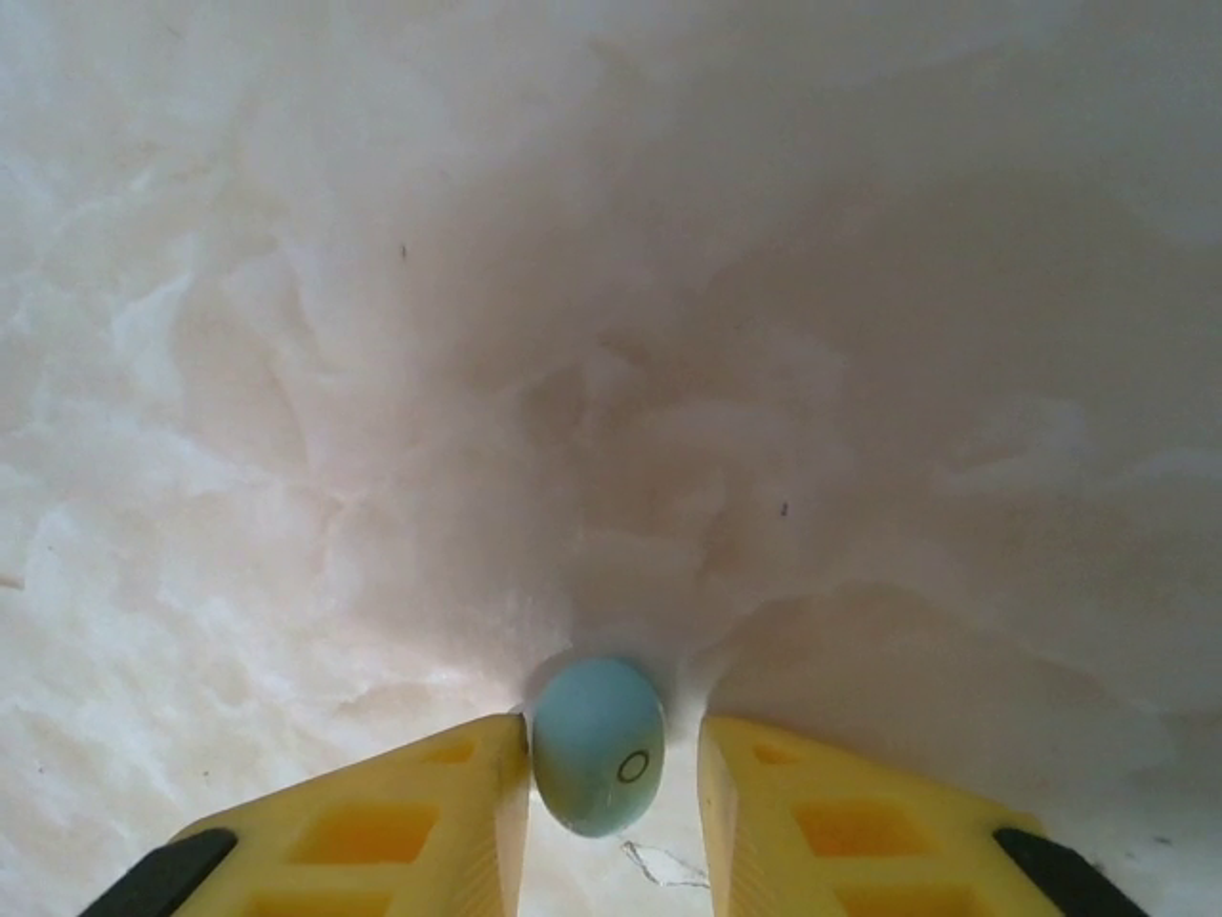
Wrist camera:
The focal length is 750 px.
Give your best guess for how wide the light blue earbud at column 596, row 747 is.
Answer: 1.6 cm.
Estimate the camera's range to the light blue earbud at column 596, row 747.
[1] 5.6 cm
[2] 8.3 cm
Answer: 2
